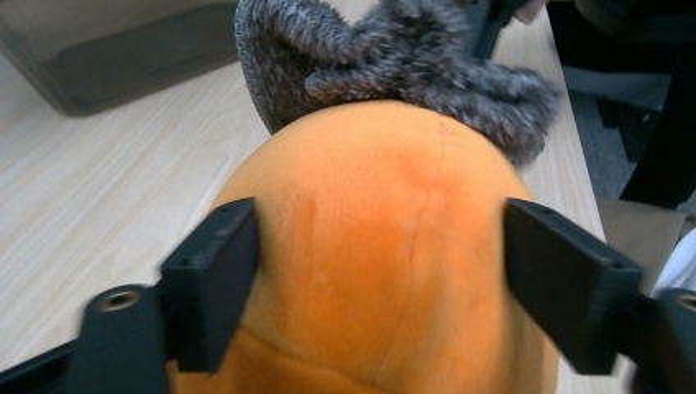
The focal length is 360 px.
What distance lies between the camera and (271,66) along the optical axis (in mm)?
128

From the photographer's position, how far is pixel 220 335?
0.225 feet

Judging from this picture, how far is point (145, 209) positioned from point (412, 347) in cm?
18.7

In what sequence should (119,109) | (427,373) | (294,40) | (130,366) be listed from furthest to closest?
(119,109), (294,40), (427,373), (130,366)

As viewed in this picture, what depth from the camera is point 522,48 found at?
1.042 ft

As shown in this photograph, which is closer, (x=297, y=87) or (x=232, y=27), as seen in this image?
(x=297, y=87)

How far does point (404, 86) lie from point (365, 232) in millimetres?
58

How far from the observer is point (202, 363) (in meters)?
0.064

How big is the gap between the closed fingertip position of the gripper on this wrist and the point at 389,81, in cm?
4.5

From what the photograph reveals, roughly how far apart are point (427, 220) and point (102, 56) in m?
0.266

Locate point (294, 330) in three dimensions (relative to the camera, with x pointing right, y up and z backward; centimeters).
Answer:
(-1.2, -3.1, -8.3)

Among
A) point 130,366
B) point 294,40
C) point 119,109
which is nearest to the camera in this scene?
point 130,366

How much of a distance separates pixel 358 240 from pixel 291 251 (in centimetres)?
1.7

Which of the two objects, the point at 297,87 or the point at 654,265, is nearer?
the point at 297,87

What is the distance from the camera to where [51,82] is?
0.784 feet

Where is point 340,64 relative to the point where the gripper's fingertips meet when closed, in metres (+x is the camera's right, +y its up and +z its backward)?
(-0.013, 0.050, -0.005)

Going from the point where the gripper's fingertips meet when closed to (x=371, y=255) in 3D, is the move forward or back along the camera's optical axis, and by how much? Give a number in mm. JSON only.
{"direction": "back", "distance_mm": 30}

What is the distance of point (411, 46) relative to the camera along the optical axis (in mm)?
114

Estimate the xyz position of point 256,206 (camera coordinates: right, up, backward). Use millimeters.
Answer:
(-23, -2, -91)

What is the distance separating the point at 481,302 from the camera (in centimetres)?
8.4

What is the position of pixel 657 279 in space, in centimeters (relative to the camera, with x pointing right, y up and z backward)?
(23.7, -6.4, -26.8)

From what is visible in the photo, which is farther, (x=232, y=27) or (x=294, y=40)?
(x=232, y=27)

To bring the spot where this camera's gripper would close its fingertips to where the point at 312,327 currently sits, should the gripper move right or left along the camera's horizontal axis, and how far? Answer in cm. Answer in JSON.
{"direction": "left", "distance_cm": 1.9}

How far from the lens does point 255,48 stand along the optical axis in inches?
4.94

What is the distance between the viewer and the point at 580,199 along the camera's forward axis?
208 mm

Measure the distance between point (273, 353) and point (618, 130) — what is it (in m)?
1.513

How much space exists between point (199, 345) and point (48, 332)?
6.10 inches
